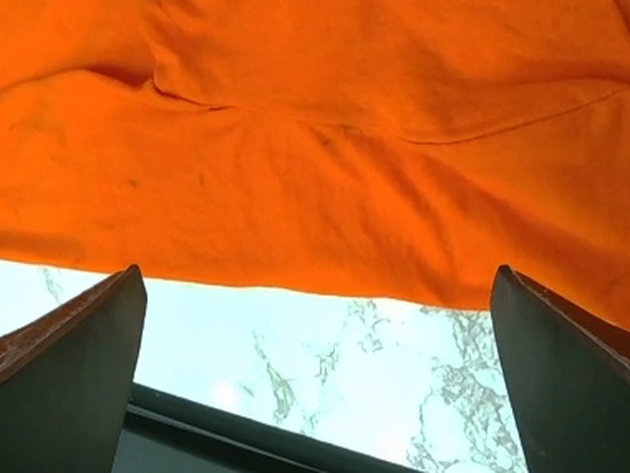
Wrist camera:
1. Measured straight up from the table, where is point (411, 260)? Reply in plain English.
Point (411, 260) is 0.0 cm above the table.
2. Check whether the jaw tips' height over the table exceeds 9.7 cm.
yes
